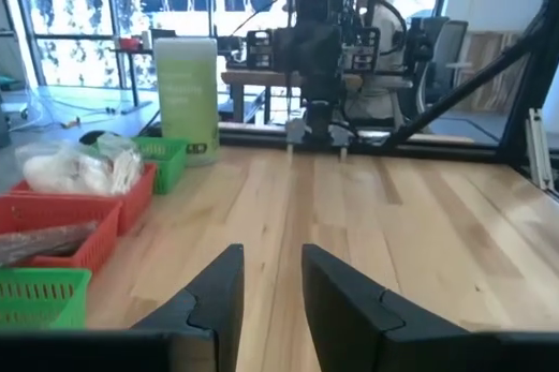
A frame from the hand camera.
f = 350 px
Compared with the jaws, is the red tray at pixel [13, 213] on the left or the right? -> Left
Is the red tray at pixel [13, 213] still farther away than 0.14 metres along the line the tool tip is pointing? -> Yep
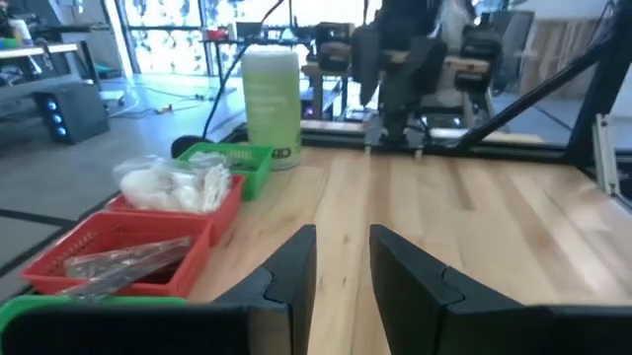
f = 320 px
Compared with the jaws, is the red tray at pixel [113, 231] on the left or the right? -> Left
Is the red tray at pixel [113, 231] still farther away than 0.1 metres along the line the tool tip is pointing? -> Yep
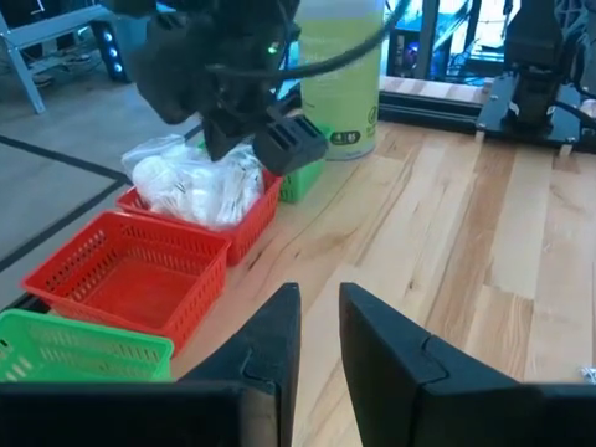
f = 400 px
Compared with the jaws, is the green tray at pixel [32, 347] on the left or the right? -> Left
Is the green tray at pixel [32, 347] still farther away than 0.27 metres along the line the tool tip is pointing? -> Nope
